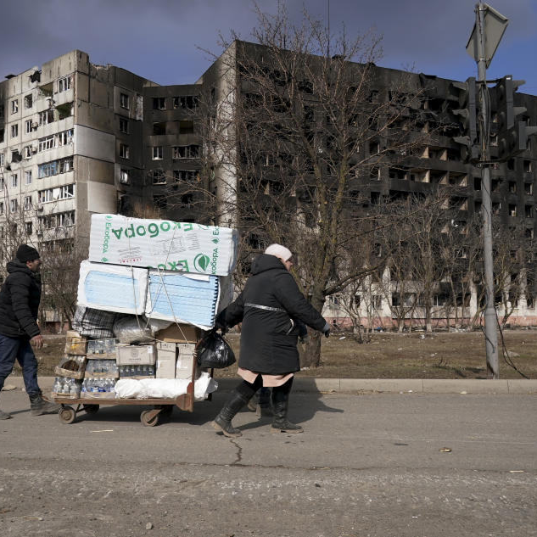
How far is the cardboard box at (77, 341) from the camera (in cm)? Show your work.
Opposite edges: (75, 330), (75, 355)
True span ≈ 29.6 cm
Span in pixels = 355 − 330 = 25 px
Focal length ≈ 600 px
Depth = focal length × true span / span in pixels = 600 × 29.6 / 25 = 710.4 cm
